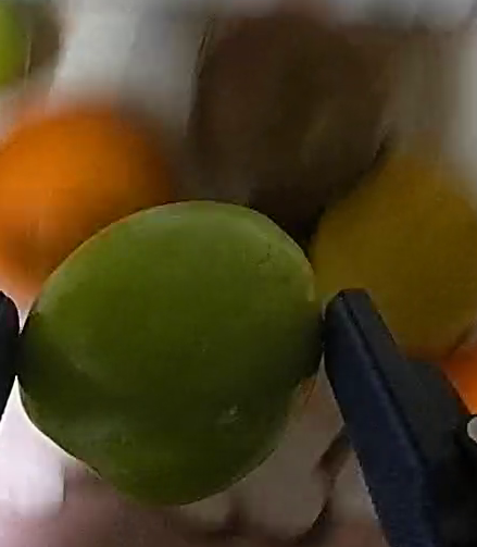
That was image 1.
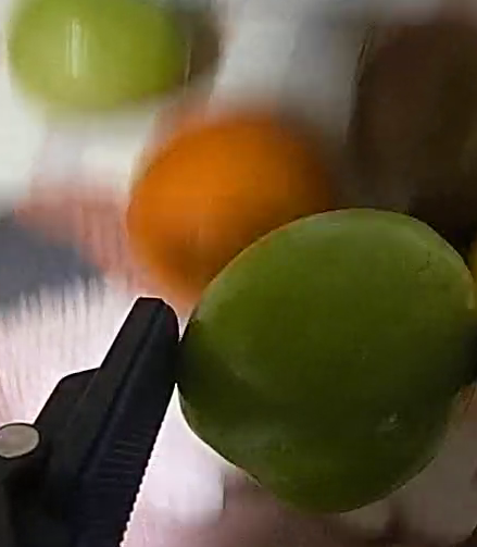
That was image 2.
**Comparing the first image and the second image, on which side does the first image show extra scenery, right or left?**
right

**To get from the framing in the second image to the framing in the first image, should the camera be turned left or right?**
right

